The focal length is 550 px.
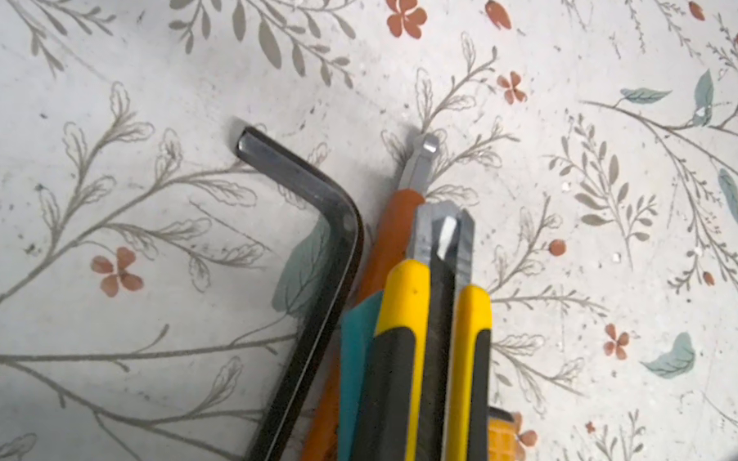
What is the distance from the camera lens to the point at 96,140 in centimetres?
14.6

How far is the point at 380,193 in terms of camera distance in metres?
0.179

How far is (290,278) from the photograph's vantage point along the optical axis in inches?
6.21

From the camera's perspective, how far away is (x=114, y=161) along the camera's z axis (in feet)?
0.480

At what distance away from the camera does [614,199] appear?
0.221 metres

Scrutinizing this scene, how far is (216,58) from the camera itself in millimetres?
168

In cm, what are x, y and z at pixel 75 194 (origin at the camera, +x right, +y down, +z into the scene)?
(-7.5, -0.8, 13.9)

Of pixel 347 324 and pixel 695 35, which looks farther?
pixel 695 35

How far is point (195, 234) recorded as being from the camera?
0.492 ft

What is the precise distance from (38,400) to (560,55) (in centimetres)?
20.9

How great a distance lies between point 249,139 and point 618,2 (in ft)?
0.570

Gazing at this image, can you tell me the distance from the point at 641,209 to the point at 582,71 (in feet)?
0.179

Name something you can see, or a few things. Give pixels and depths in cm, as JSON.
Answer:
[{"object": "hex key", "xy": [267, 451], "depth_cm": 13.7}, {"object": "yellow-and-black utility knife", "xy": [425, 435], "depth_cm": 12.5}]

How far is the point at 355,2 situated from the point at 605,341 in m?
0.138

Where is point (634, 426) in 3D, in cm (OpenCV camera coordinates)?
(9.4, 6.6, 19.6)

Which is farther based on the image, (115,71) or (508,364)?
(508,364)

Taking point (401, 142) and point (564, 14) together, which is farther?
point (564, 14)

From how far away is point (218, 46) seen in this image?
0.169 metres
